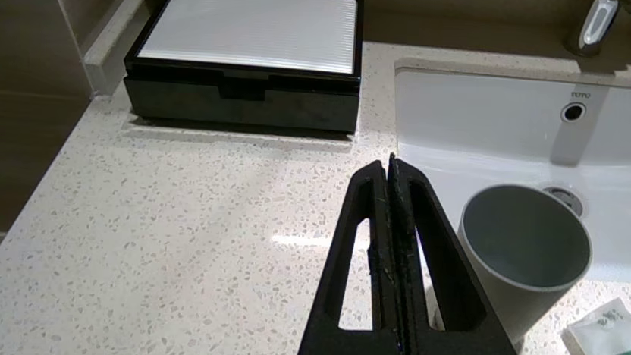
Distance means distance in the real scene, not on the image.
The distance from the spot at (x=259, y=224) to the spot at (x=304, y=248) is 0.044m.
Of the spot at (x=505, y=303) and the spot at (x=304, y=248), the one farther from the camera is the spot at (x=304, y=248).
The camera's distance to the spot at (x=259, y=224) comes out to 0.416m.
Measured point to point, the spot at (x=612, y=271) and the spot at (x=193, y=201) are 0.487m apart.
